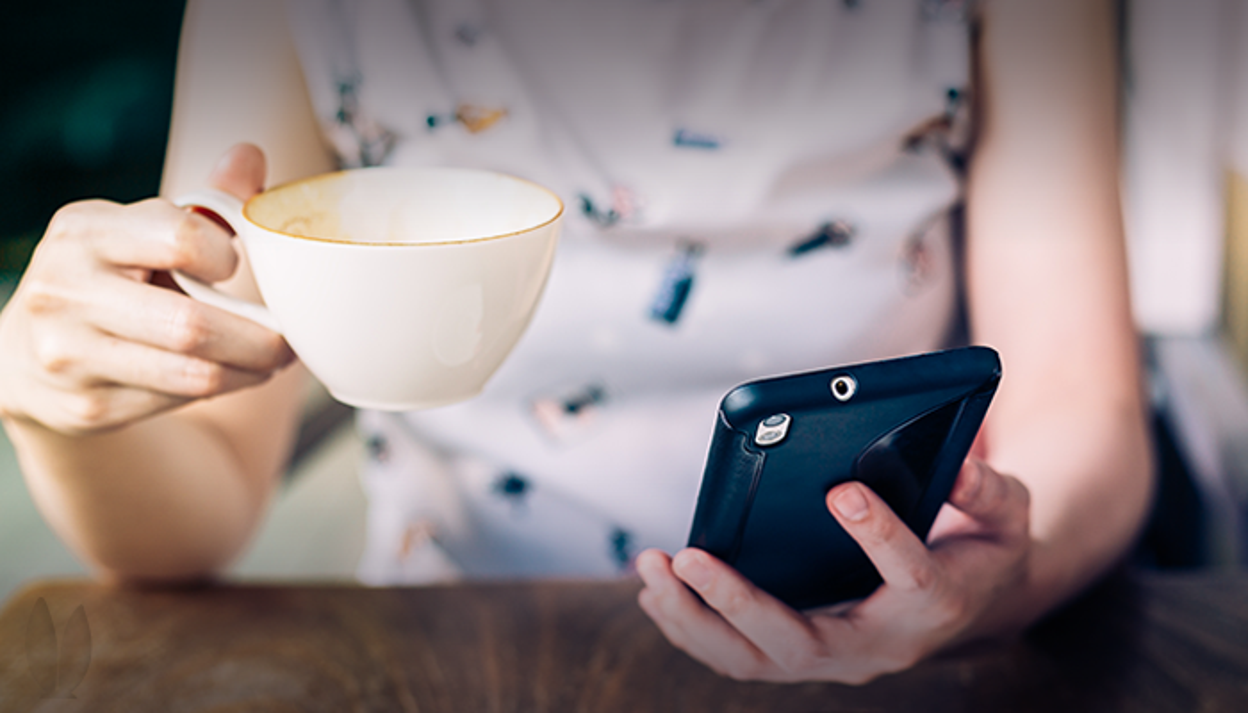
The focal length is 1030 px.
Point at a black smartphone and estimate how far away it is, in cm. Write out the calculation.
Location: (831, 450)
Endpoints: (706, 549), (995, 357)
Size in pixels = sqrt((995 - 706)^2 + (549 - 357)^2) = 347 px
Physical size ≈ 11.2 cm
Depth = focal length * physical size / size in pixels = 1030 * 11.2 / 347 = 33.2 cm
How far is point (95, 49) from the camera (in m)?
0.335
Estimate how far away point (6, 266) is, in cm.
33.1
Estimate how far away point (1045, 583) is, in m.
0.472
